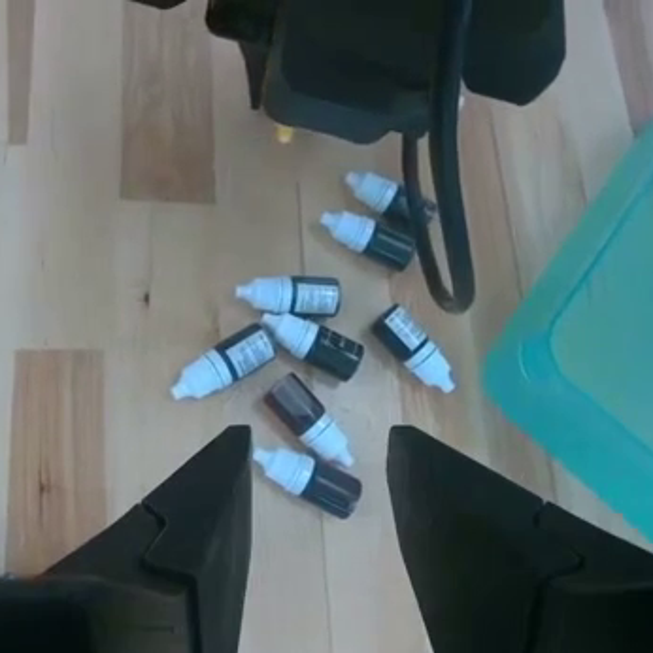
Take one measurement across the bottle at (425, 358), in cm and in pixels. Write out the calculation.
Physical size: about 4.9 cm
Edge pixels: (383, 316), (453, 386)
Apparent size = sqrt((453 - 383)^2 + (386 - 316)^2) = 99 px
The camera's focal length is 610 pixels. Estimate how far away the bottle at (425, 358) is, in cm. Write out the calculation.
Depth = focal length * physical size / apparent size = 610 * 4.9 / 99 = 30.2 cm
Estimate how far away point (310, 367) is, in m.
0.292
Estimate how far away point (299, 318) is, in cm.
28.4
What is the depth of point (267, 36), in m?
0.240
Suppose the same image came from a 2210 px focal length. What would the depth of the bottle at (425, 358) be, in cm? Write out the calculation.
Depth = focal length * physical size / apparent size = 2210 * 4.9 / 99 = 109.4 cm
